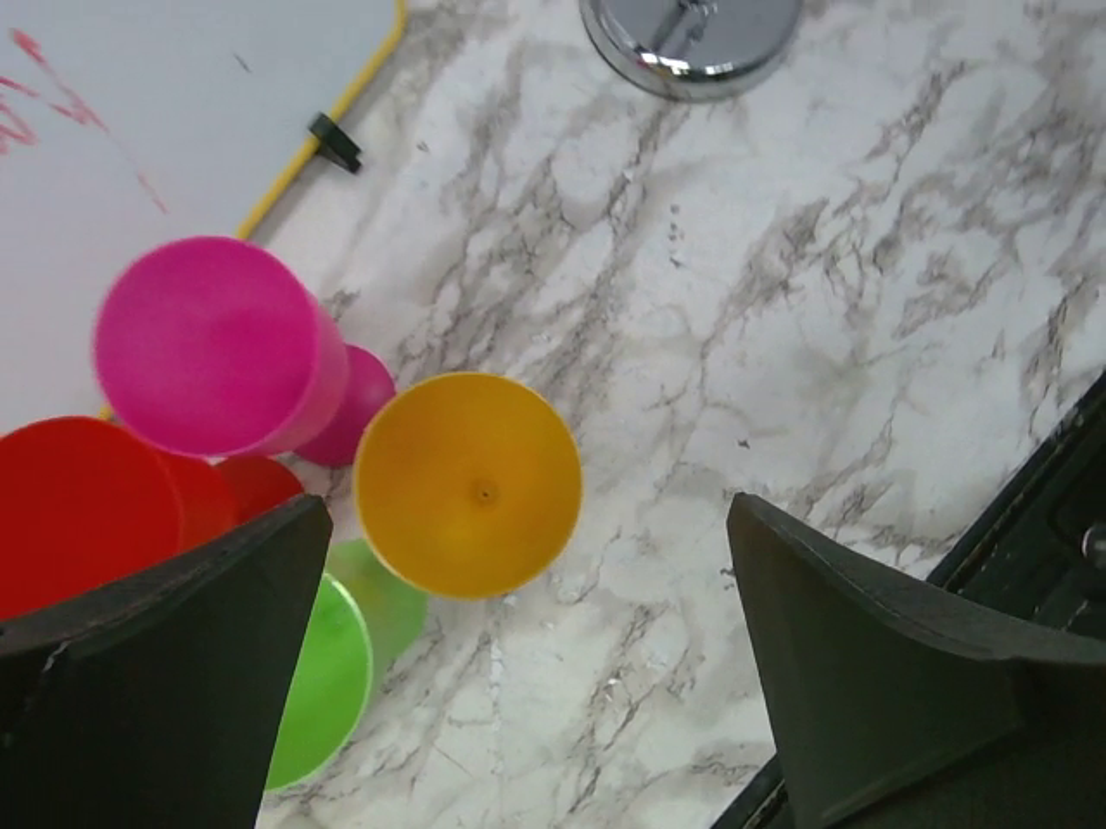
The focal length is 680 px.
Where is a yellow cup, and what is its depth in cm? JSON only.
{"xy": [467, 467], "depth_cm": 33.4}
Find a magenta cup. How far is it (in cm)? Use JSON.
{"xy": [220, 361], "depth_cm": 30.6}
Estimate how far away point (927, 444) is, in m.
0.426
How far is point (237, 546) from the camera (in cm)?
11.1
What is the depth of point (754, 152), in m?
0.443
